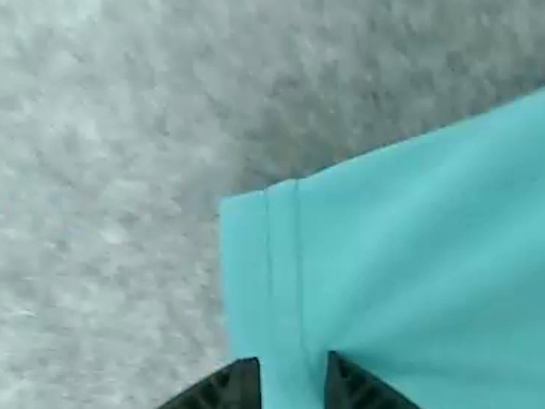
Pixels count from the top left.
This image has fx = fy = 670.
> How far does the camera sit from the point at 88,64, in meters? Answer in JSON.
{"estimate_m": 0.172}
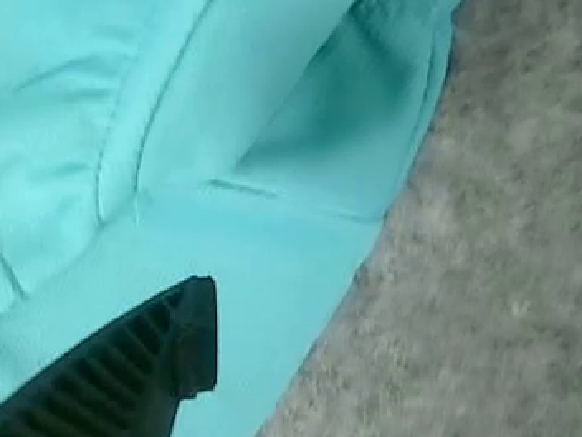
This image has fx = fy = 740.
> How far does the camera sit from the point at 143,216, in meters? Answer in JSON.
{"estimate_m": 0.169}
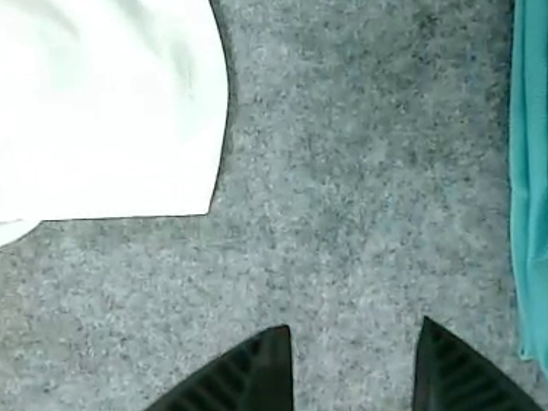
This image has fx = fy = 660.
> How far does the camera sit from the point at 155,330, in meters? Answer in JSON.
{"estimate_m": 0.216}
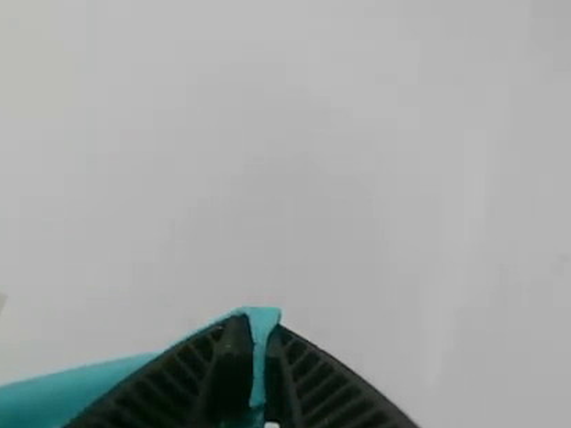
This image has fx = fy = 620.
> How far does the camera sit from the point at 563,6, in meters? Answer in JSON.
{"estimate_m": 0.438}
